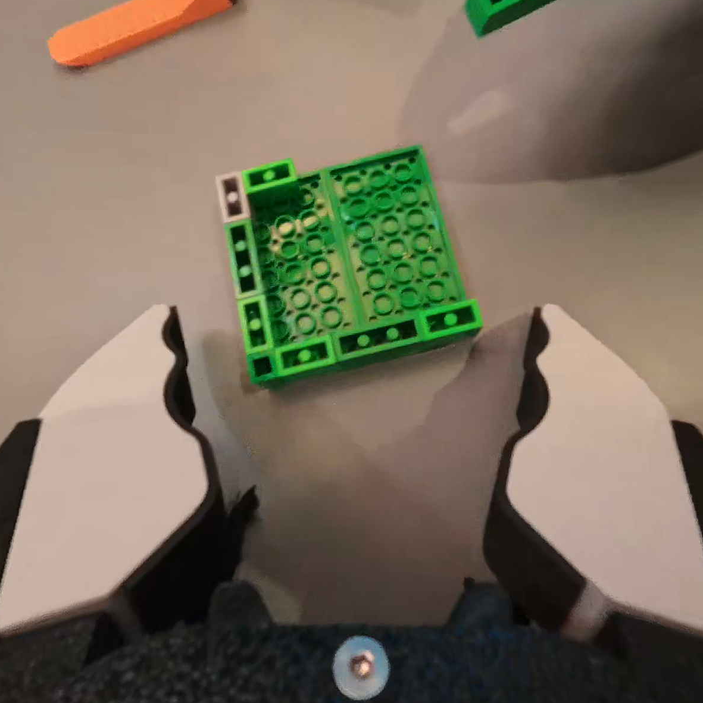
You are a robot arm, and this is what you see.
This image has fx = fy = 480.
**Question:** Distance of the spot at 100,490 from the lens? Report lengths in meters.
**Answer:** 0.074m from the camera.

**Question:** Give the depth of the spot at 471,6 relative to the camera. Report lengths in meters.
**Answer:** Roughly 0.103m.

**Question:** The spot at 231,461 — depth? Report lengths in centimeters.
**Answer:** 14.4cm or so.

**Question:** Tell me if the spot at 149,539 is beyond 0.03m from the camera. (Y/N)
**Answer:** Y.

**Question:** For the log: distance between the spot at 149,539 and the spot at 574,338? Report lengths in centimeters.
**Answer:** About 9.2cm apart.

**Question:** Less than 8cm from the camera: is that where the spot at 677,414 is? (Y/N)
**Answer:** N.

